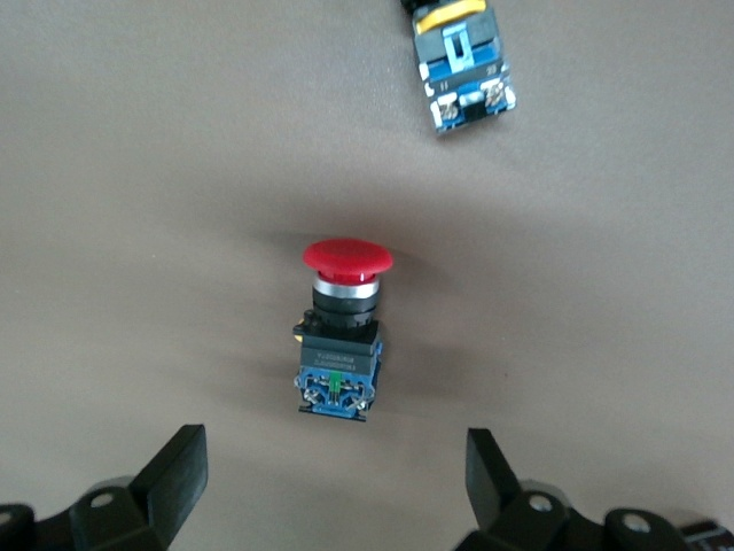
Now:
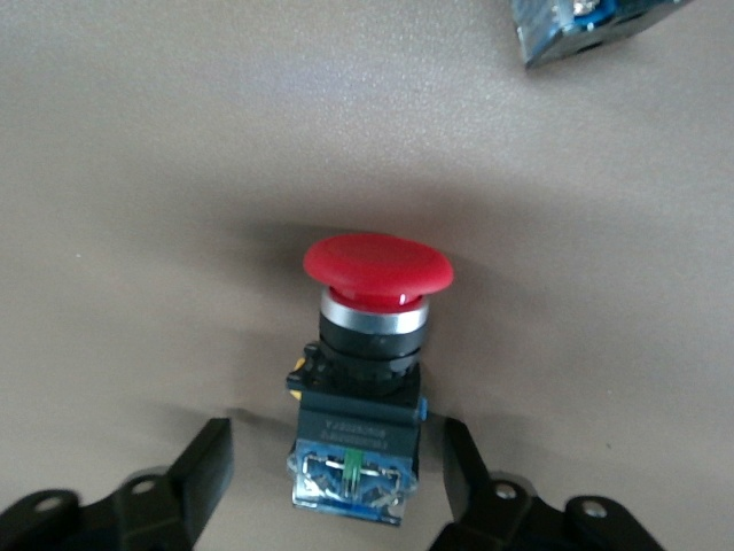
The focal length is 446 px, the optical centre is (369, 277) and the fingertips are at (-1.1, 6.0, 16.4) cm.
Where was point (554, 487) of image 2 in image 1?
[471, 401]
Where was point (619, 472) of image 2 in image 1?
[514, 391]
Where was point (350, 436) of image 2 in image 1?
[332, 362]
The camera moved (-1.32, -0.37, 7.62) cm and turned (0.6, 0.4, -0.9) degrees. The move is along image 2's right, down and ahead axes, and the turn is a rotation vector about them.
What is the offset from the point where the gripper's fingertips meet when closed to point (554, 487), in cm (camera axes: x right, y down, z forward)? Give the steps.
In image 1: (471, 401)
Lens distortion: small
Corrected for the turn = (471, 401) rotated by (-0.6, -0.4, 0.9) degrees = (466, 407)
Parallax in x = 466 − 554 = -88 px
Pixels from centre = 466 − 369 = 97 px
Depth = (focal length × move right − pixels from centre × move ahead) / parallax = (446 × (-1.32) − 97 × 7.62) / (-88) = (-588.72 − 739.14) / (-88) = -1327.86 / (-88) = 15.1 cm
Right of the camera = (x − centre x) × depth / focal length = (554 − 369) × 15.1 / 446 = 6.3 cm
Down from the camera = (y − centre y) × depth / focal length = (487 − 277) × 15.1 / 446 = 7.1 cm
Offset = (right, down, depth) − fingertips = (6.3, 7.1, 15.1) − (-1.1, 6.0, 16.4) = (7.4, 1.1, -1.3) cm
Between the fingers? no
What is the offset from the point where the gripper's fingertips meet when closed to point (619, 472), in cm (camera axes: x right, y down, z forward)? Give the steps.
In image 1: (514, 391)
Lens distortion: small
Corrected for the turn = (514, 391) rotated by (-0.6, -0.4, 0.9) degrees = (509, 398)
Parallax in x = 509 − 619 = -110 px
Pixels from centre = 509 − 369 = 140 px
Depth = (focal length × move right − pixels from centre × move ahead) / parallax = (446 × (-1.32) − 140 × 7.62) / (-110) = (-588.72 − 1066.8) / (-110) = -1655.52 / (-110) = 15.1 cm
Right of the camera ≈ 8.6 cm
Down from the camera ≈ 6.7 cm
Offset = (right, down, depth) − fingertips = (8.6, 6.7, 15.1) − (-1.1, 6.0, 16.4) = (9.7, 0.7, -1.3) cm
Between the fingers? no
